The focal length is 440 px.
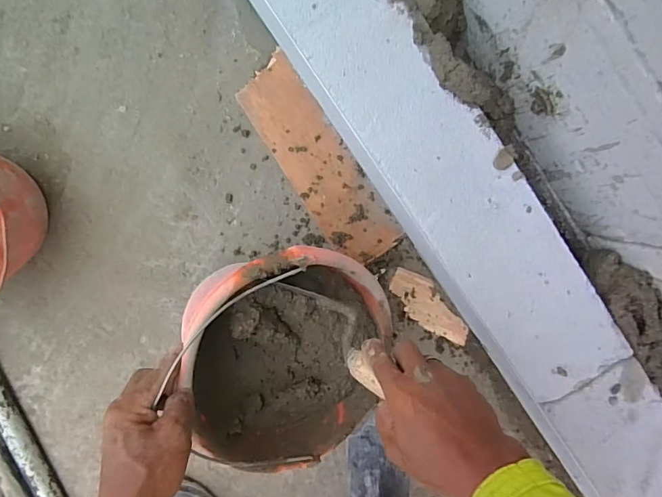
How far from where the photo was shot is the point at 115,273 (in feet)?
2.053

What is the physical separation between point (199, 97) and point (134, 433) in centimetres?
41.9

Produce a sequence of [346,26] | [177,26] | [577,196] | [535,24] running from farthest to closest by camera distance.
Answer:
1. [177,26]
2. [577,196]
3. [346,26]
4. [535,24]

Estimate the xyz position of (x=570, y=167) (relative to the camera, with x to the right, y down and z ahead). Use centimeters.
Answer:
(22.6, -7.6, 42.0)

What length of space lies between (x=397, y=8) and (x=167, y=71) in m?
0.339

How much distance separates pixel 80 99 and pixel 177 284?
11.05 inches

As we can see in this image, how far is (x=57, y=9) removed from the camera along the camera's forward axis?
564 millimetres

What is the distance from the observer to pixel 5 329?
62.9 cm

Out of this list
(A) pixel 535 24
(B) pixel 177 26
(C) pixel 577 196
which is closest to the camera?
(A) pixel 535 24

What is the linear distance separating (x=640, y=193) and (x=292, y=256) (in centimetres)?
29.6

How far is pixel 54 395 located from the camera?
2.149ft

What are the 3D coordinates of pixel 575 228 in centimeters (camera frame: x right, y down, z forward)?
(26.7, -2.2, 49.0)

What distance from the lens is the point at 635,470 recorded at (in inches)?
17.12

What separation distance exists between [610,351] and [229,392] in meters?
0.385

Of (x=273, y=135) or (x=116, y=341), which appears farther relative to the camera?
(x=116, y=341)

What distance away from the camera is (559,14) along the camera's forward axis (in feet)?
1.002

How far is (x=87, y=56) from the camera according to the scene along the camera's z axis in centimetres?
57.2

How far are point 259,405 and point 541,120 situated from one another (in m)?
0.407

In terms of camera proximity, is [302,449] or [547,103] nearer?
[547,103]

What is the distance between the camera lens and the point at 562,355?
41.9cm

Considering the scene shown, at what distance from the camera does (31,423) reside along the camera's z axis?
0.655 m

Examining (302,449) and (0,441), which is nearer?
(302,449)

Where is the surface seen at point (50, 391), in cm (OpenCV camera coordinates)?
(-42.0, 21.4, 65.4)
